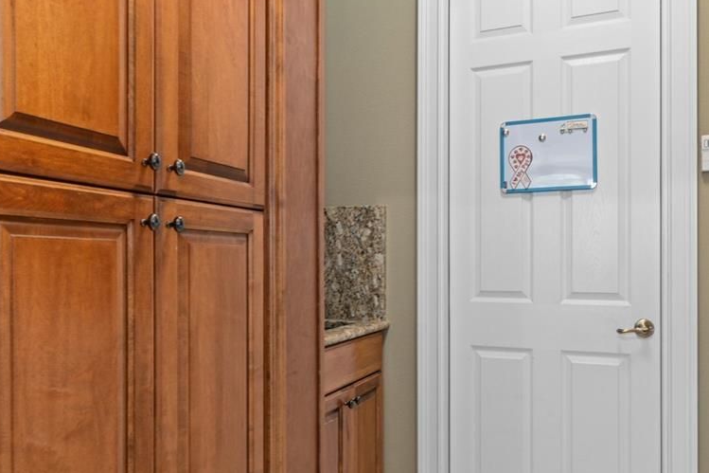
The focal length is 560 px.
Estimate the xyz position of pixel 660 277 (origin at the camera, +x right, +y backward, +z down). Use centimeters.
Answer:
(107, -188, 14)

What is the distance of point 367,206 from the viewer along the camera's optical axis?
2.35 m

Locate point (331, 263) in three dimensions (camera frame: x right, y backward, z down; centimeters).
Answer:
(-9, -239, 11)

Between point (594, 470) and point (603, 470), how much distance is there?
3cm

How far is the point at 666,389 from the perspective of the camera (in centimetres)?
182

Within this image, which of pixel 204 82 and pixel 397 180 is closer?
pixel 204 82

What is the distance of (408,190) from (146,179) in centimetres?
139

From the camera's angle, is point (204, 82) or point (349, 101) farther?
point (349, 101)

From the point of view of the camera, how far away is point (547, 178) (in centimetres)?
208

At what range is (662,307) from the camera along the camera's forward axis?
1868 millimetres

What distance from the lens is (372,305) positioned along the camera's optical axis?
7.53ft

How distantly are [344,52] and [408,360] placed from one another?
1.32m

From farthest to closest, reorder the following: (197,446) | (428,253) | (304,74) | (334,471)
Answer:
1. (428,253)
2. (334,471)
3. (304,74)
4. (197,446)

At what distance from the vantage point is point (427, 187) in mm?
2224

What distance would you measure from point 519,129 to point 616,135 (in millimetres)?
352

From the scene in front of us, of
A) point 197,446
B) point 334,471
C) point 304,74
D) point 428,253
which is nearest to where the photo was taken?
point 197,446

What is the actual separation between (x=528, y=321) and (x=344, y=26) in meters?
1.45

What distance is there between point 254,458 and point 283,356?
0.23 meters

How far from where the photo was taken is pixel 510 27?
218 cm

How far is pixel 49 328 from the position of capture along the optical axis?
84cm

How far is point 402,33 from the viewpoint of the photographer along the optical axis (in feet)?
7.60

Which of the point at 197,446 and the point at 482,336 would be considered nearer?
the point at 197,446

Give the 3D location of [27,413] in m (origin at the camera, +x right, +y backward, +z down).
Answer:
(-0.46, -0.81, 0.25)
